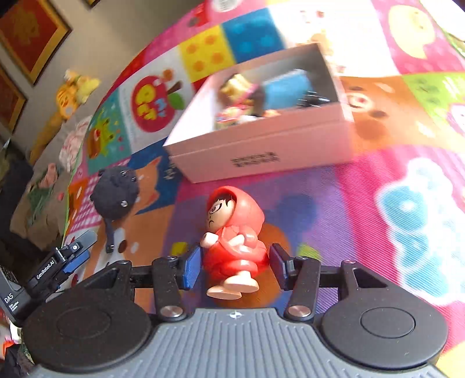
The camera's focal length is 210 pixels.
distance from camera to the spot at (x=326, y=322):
5 centimetres.
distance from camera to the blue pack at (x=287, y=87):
24 centimetres.
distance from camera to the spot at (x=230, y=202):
14 centimetres.
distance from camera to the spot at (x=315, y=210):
18 centimetres.
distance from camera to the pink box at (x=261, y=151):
21 centimetres.
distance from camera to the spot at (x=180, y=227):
25 centimetres.
